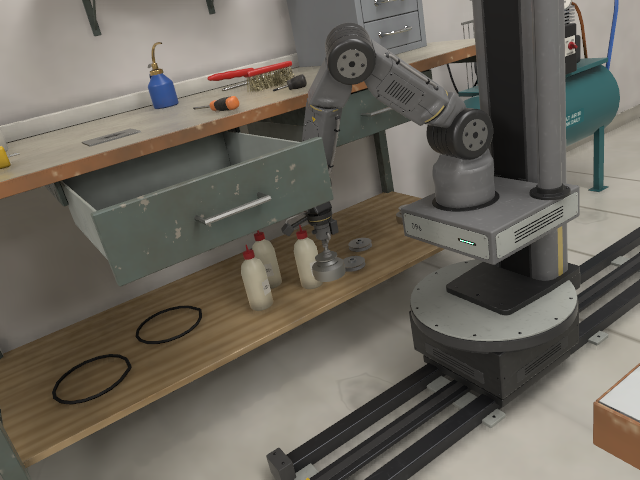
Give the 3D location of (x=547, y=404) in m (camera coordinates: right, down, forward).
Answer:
(0.593, 0.429, 1.399)

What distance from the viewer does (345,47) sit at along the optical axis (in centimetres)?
106.0

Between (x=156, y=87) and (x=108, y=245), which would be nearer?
(x=108, y=245)

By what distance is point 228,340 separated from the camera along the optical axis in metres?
1.53

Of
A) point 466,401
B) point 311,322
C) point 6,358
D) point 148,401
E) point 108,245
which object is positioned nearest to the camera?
point 108,245

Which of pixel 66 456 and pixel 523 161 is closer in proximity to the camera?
pixel 523 161

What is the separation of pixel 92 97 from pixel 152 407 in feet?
3.32

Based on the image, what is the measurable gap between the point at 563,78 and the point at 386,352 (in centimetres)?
95.1

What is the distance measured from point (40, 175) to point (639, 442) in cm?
106.0

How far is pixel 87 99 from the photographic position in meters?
1.72

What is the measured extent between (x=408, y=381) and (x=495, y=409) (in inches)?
9.62

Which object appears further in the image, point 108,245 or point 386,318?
point 386,318

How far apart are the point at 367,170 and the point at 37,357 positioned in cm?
148.7

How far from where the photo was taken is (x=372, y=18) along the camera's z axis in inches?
67.01

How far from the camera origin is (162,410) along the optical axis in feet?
5.53

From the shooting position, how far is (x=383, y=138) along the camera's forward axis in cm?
233.5

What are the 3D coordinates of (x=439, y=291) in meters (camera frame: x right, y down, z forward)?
(0.341, 0.147, 1.534)

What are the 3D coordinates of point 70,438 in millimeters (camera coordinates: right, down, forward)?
(-589, 468, 1268)

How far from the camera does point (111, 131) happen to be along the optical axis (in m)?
1.38

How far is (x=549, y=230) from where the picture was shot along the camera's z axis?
1246mm

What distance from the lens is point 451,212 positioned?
4.171 ft

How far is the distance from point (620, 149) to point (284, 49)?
2.12 m

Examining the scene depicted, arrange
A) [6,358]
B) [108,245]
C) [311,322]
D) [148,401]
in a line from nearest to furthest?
[108,245], [148,401], [6,358], [311,322]
